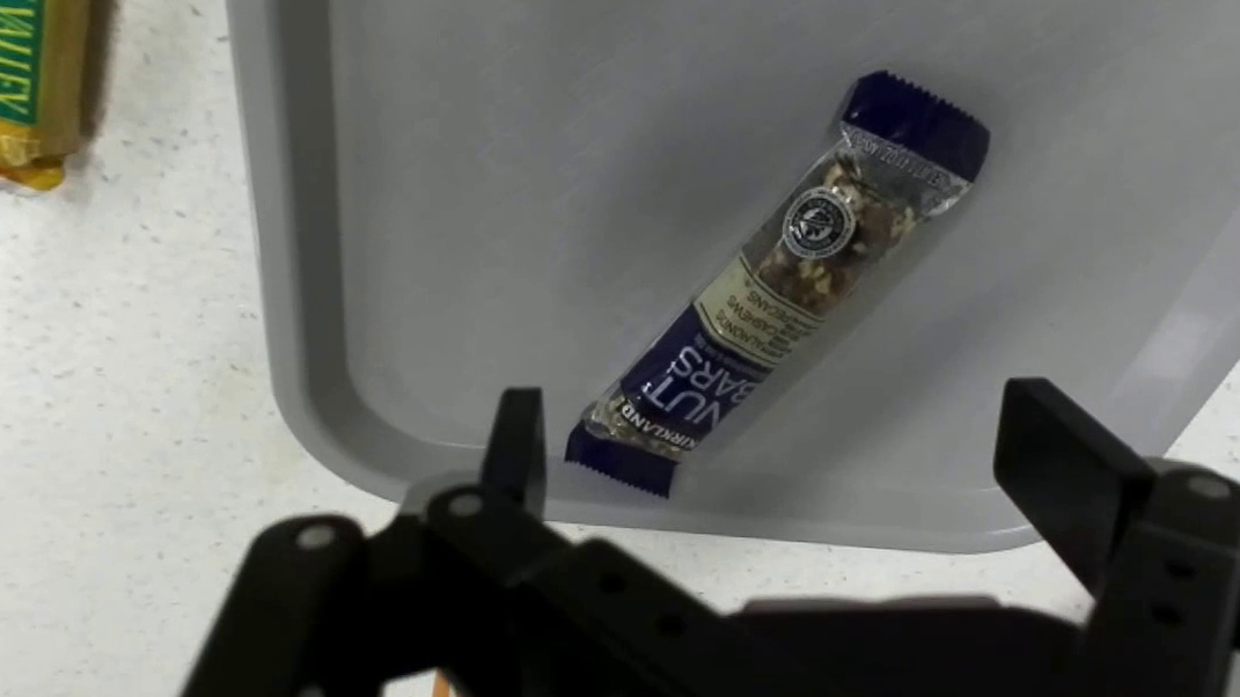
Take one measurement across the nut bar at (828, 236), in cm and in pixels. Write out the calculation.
True size ≈ 16.0 cm
Opposite edges: (626, 482), (941, 101)
Apparent size = √((941 − 626)² + (482 − 101)²) = 494 px
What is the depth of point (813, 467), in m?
0.320
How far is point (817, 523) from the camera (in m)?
0.319
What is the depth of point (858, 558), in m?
0.360
